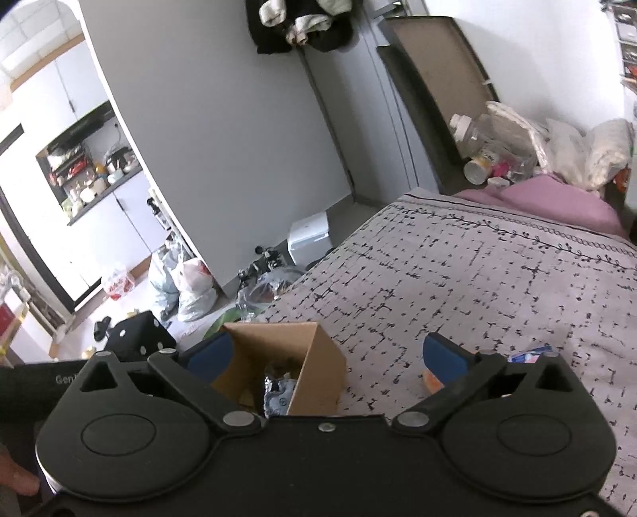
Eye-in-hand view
> Q: distance between the point at (530, 354) and the pink pillow at (557, 203)? A rough figure will do. Use a full sentence.
Between the point at (530, 354) and the pink pillow at (557, 203), the distance is 35 centimeters.
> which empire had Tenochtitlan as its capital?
Tenochtitlan was the capital of the Aztec Empire.
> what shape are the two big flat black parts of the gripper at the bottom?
rounded, roughly circular
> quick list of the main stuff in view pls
bed, open box, plastic bags, wall, cabinets, folded chair, clear plastic bottle
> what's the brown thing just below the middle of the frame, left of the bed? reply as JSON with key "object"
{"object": "open cardboard box"}
> Out of point (226, 299) and point (422, 69), which one is the farther away? Use a full sentence.
Between point (226, 299) and point (422, 69), the one lying at greater depth is point (226, 299).
